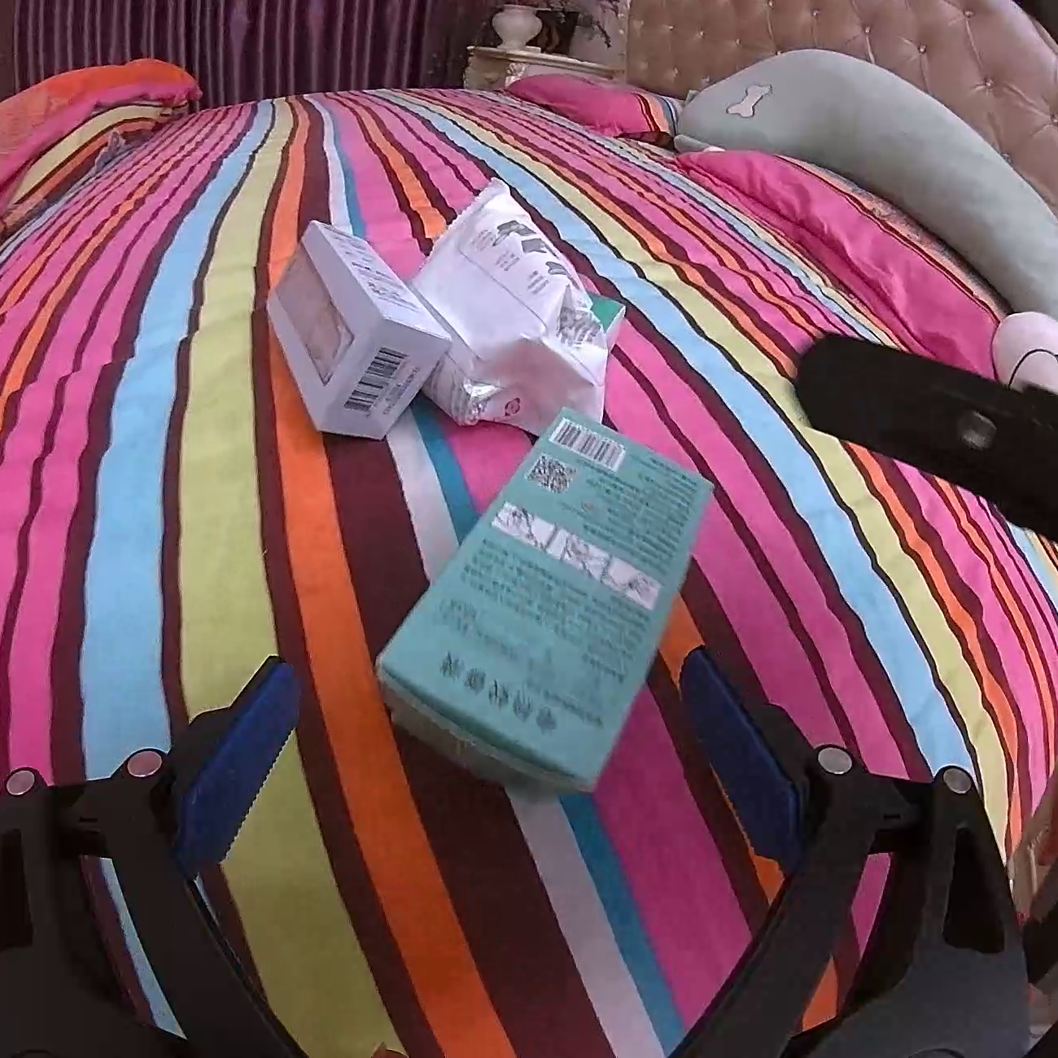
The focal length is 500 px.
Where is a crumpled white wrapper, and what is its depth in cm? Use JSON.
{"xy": [513, 318], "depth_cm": 14.7}
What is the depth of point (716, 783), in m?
0.12
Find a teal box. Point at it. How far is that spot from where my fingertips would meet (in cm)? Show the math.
Where the fingertips would meet: pixel (486, 660), depth ≈ 13.1 cm
Teal box: pixel (546, 603), depth ≈ 9.5 cm
Ahead = object depth − fingertip depth = 9.5 − 13.1 = -3.6 cm
Right of the fingertips ≈ 1.2 cm
Down from the fingertips ≈ -2.1 cm
Total distance = √(ahead² + right² + down²) = √((-3.6)² + 1.2² + (-2.1)²) = 4.3 cm
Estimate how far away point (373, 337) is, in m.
0.14
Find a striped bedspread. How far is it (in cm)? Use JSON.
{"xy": [82, 489], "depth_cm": 14.4}
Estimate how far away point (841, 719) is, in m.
0.13
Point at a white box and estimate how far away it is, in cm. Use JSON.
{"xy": [355, 330], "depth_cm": 14.2}
